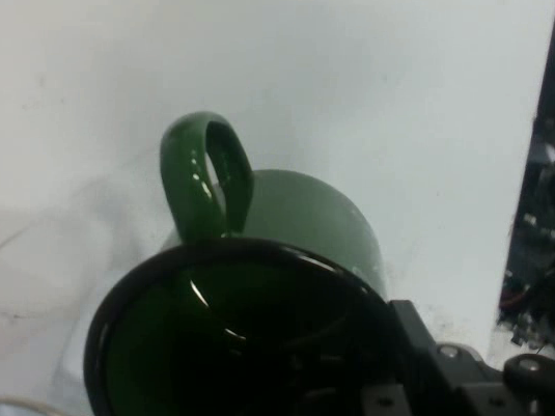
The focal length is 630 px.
Range to the surface at column 36, row 245? Answer: approximately 33.1cm
Depth of the surface at column 399, row 4 from the viewer? Answer: approximately 30.5cm
Less than 18cm from the camera: is that where the surface at column 72, row 261 is? Yes or no? Answer: no
Estimate how far from the lens the surface at column 446, row 288 is. Answer: approximately 32.7cm
I want to know how far the surface at column 410, row 92 is from the camera. Answer: approximately 31.1cm
